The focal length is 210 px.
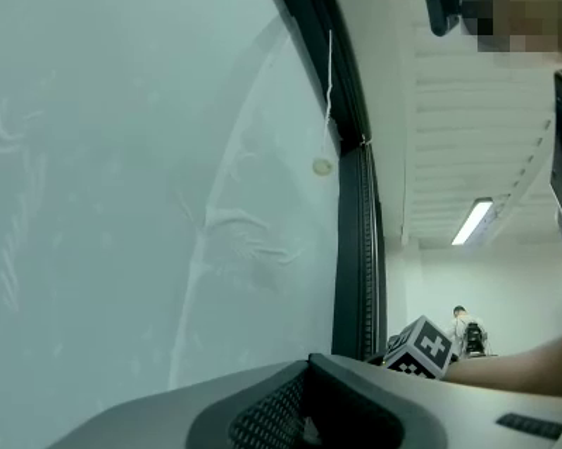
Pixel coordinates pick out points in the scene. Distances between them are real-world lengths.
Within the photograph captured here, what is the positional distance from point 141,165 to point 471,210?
2.926 metres

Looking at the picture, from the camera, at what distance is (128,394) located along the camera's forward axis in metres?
0.079

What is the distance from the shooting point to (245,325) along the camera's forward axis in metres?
0.177

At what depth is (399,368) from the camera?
0.201 meters

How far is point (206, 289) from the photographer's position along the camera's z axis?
0.481 ft

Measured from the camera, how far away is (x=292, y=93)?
13.39 inches

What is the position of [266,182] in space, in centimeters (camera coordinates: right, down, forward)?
(-1.6, -4.8, 24.4)

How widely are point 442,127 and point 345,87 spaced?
1597 millimetres

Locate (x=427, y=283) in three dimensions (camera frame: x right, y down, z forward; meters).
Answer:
(2.145, 0.819, 2.593)

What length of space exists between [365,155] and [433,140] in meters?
1.563

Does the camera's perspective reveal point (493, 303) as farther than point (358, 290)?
Yes

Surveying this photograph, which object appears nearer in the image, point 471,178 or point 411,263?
point 471,178

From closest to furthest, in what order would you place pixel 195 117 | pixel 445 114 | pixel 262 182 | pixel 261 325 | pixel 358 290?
pixel 195 117
pixel 261 325
pixel 262 182
pixel 358 290
pixel 445 114

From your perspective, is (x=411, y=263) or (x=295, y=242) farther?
(x=411, y=263)

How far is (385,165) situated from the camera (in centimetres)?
175.8

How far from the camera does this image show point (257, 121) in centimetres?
23.6

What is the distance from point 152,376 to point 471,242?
13.047 feet

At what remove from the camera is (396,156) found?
1.675 meters

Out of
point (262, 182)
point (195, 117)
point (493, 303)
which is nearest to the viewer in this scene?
point (195, 117)

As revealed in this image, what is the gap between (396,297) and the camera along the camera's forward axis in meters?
2.421

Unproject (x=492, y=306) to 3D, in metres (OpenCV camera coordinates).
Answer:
(3.163, 1.119, 2.124)

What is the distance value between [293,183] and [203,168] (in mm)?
169

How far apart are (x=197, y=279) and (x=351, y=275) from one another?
1.257 ft
